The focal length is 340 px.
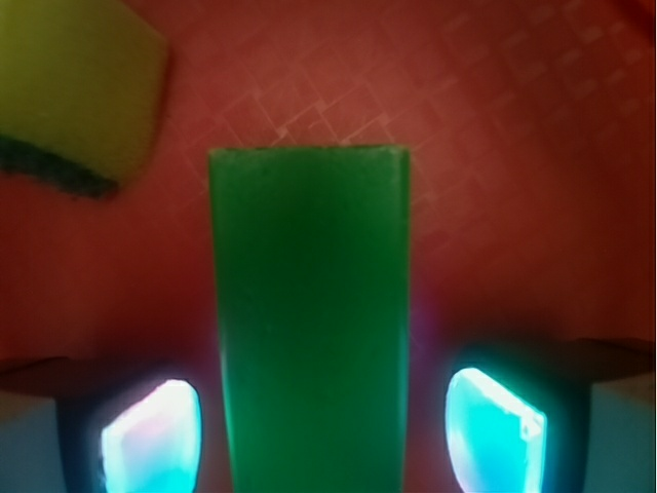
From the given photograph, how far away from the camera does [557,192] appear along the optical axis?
0.064m

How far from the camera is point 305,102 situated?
6.1cm

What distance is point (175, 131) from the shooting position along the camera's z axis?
0.061 meters

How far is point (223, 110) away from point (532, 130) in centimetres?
5.8

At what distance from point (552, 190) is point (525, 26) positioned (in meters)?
0.032

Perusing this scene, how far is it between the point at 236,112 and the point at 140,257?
3.3 cm

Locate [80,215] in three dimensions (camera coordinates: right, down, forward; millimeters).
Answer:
(-45, -7, 63)

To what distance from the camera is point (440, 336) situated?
6.9 centimetres

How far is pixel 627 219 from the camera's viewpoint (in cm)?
6.5

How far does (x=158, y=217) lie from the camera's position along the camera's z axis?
0.209ft

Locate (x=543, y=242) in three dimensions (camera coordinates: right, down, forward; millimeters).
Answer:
(46, -2, 65)

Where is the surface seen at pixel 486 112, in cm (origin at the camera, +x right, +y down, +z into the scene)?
(3.3, -2.6, 6.2)

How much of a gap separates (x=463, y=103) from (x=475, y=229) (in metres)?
0.024

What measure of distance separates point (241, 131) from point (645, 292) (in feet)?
0.305

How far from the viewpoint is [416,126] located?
6.2 cm

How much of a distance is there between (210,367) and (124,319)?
0.020m

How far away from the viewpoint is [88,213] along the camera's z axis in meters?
0.063

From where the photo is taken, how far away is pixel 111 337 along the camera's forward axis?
0.068m
